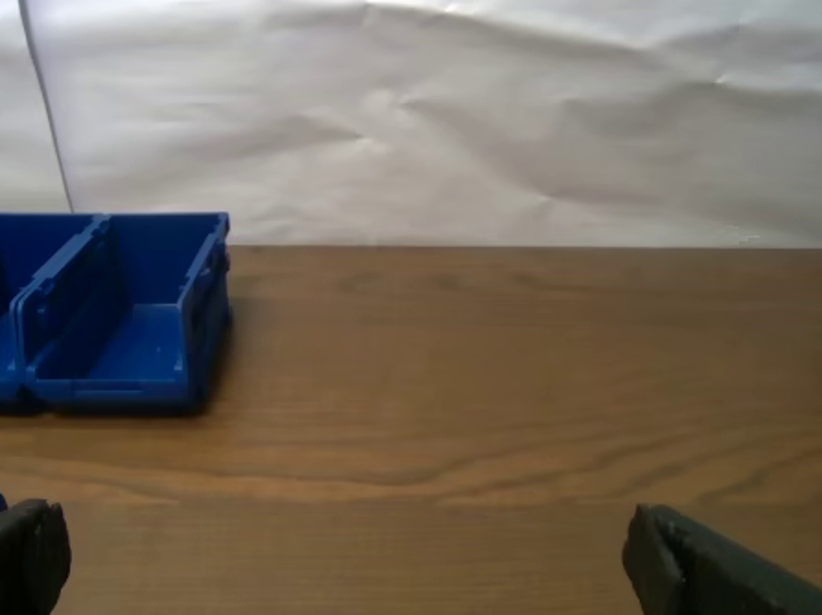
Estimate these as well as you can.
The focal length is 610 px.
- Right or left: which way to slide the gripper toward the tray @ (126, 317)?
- Left.
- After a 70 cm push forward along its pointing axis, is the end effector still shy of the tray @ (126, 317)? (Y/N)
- N.
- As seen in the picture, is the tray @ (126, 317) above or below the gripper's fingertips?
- Above.
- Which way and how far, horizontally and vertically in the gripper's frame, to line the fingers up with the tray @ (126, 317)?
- 18.8 cm left, 15.2 cm down.
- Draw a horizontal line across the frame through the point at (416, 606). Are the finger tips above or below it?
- Above.
